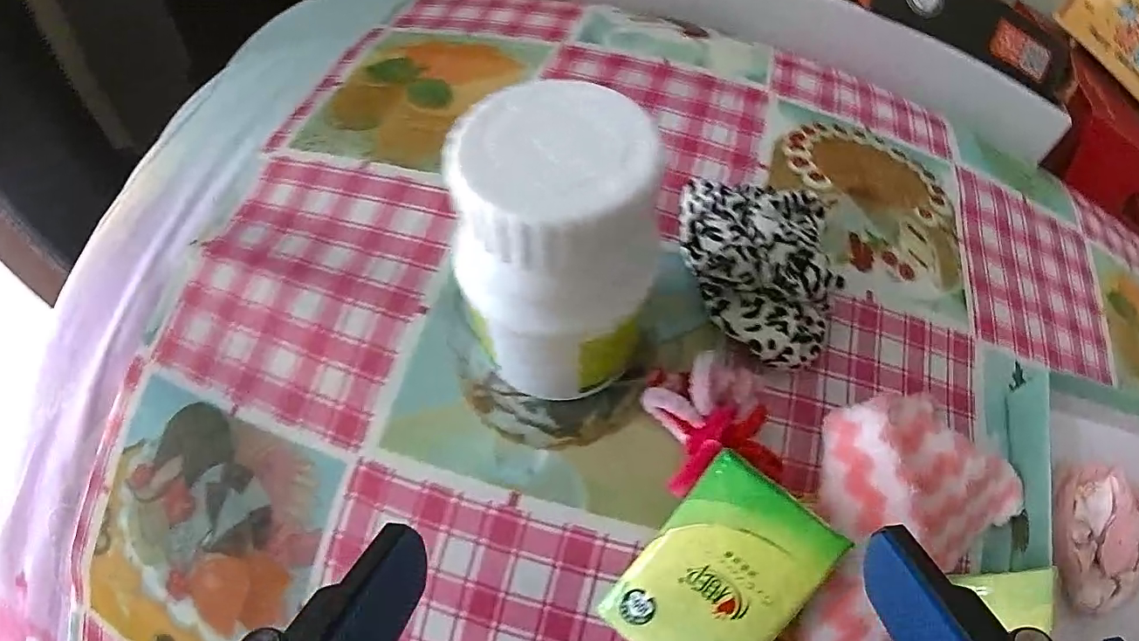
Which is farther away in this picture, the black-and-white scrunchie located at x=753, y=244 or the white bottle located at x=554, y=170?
The black-and-white scrunchie.
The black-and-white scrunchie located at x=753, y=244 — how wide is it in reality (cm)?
5.8 centimeters.
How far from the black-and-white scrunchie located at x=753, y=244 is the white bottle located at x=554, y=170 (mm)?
100 millimeters.
